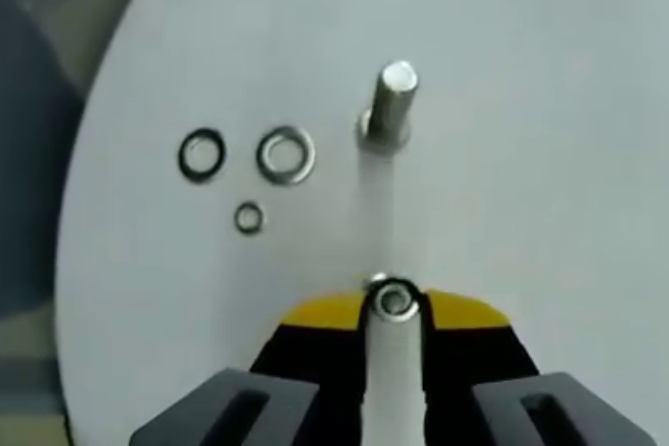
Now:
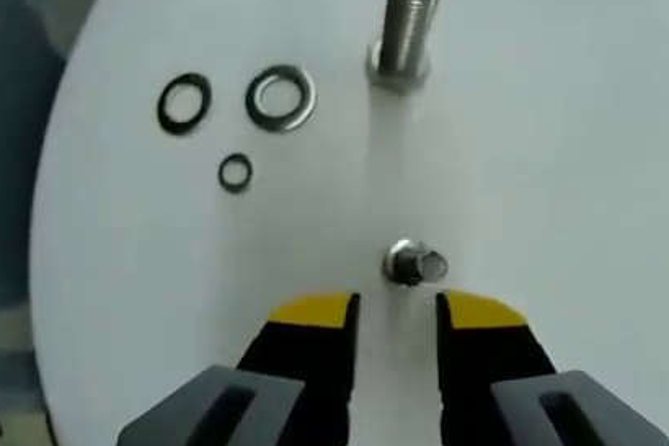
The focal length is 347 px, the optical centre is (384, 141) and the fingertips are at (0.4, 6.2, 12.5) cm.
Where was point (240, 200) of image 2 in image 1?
[253, 241]
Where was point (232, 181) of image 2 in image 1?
[246, 225]
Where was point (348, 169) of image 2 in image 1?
[343, 219]
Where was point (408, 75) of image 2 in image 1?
[392, 143]
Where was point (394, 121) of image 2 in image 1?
[381, 178]
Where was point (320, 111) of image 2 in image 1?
[319, 168]
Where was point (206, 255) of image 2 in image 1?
[223, 284]
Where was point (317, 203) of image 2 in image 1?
[317, 245]
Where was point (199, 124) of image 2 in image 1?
[216, 175]
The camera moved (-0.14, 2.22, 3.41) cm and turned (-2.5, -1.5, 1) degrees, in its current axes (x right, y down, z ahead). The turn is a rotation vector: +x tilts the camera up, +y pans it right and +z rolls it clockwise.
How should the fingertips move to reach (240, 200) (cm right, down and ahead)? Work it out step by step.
Match in image 1: (253, 241)
Lens distortion: too large to triangulate
Estimated depth ≈ 14.9 cm
Right of the camera ≈ -6.6 cm
Down from the camera ≈ 2.7 cm
Offset = (right, down, depth) − fingertips = (-6.6, 2.7, 14.9) − (0.4, 6.2, 12.5) = (-7.0, -3.5, 2.4) cm
Between the fingers? no
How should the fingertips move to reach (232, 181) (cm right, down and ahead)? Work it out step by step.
Match in image 1: (246, 225)
Lens distortion: too large to triangulate
Estimated depth ≈ 15.1 cm
Right of the camera ≈ -7.1 cm
Down from the camera ≈ 1.8 cm
Offset = (right, down, depth) − fingertips = (-7.1, 1.8, 15.1) − (0.4, 6.2, 12.5) = (-7.5, -4.4, 2.6) cm
Between the fingers? no
